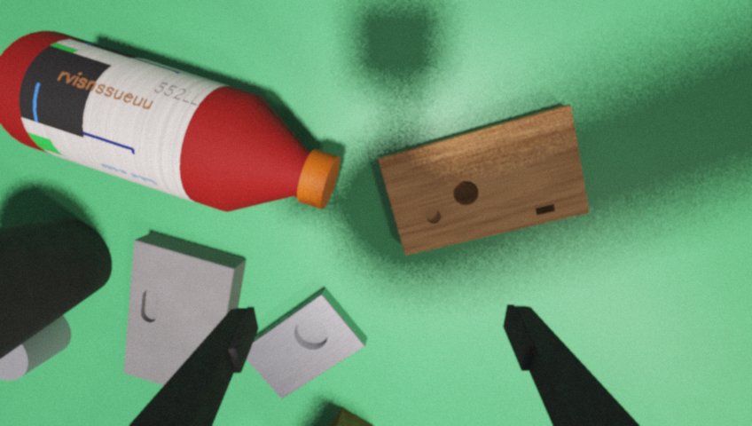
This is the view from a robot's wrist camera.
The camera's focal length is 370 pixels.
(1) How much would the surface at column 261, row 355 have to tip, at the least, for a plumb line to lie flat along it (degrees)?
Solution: About 90°
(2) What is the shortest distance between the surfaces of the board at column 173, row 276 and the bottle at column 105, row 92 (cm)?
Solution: About 5 cm
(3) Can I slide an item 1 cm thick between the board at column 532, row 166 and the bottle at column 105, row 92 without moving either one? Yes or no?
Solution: Yes
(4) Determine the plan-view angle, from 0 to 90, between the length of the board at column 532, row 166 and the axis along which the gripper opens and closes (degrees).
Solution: About 16°
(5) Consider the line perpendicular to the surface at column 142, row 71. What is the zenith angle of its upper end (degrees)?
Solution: About 59°
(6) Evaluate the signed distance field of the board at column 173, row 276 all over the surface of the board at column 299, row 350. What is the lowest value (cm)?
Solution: About 1 cm
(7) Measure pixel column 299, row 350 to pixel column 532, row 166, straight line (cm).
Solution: About 19 cm
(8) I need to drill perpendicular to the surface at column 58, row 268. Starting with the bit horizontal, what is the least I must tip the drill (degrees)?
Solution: About 7°
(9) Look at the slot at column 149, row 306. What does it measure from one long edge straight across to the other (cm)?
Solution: About 1 cm
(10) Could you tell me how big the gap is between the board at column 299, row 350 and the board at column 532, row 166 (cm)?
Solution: About 6 cm
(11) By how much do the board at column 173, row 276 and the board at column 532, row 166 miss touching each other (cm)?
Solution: About 11 cm
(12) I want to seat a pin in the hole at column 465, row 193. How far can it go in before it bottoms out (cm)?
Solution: About 1 cm
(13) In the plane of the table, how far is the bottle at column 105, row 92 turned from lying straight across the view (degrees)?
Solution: About 17°
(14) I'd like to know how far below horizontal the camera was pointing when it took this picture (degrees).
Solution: About 75°
